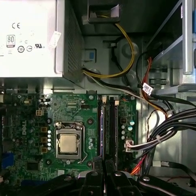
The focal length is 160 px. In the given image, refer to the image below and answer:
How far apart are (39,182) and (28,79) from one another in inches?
8.34

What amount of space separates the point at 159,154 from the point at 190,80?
201 mm

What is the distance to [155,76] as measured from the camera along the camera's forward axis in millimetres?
289

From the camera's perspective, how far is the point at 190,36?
13.6 cm

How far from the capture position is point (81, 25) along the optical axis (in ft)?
0.82

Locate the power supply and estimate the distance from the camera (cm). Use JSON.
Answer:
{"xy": [12, 37], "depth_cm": 15.0}

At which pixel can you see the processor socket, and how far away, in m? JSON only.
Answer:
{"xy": [67, 144], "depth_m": 0.281}

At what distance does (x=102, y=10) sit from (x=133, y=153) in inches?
8.42

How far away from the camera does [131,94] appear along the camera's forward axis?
0.905ft

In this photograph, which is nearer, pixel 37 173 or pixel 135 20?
pixel 135 20

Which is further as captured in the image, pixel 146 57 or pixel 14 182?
pixel 14 182

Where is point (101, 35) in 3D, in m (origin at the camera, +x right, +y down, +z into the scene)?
(0.006, -0.116, 0.301)

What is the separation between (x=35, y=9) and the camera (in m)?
0.15

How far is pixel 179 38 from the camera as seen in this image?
15.4 centimetres

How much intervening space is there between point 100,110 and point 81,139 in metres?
0.06

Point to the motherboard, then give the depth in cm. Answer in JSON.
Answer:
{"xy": [74, 107], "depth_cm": 28.8}

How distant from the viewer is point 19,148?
0.29m

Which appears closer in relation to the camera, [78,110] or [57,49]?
[57,49]

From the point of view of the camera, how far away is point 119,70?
296 mm

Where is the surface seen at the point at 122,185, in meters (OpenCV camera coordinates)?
(0.014, 0.050, 0.092)
